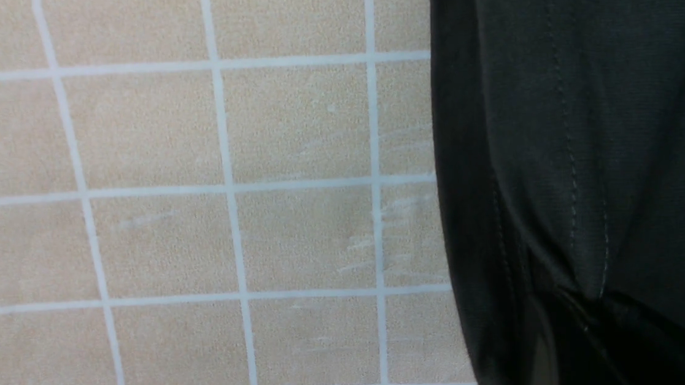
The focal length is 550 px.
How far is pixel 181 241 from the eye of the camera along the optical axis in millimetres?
191

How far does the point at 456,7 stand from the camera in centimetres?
15.7

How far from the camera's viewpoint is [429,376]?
206mm

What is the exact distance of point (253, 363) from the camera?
205 mm

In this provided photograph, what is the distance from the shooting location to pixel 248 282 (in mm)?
195

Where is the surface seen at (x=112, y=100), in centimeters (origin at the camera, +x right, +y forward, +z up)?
(-7.2, 17.8, 2.9)

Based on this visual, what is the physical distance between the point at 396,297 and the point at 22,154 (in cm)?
13.3

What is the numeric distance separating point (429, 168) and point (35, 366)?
15.9cm

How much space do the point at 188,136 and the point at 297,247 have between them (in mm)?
51

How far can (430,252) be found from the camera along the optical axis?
19.2 centimetres

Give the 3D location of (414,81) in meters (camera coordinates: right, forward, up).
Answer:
(0.023, 0.176, 0.035)

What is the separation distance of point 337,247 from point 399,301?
0.030 m

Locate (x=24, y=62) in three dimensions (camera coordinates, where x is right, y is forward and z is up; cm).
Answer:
(-9.7, 17.5, 4.0)

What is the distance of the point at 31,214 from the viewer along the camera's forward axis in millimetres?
189

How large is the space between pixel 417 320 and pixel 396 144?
6.5 cm

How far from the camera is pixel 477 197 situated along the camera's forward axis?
0.513 feet

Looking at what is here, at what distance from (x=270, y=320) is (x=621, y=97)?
13.5 cm

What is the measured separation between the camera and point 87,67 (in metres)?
0.175
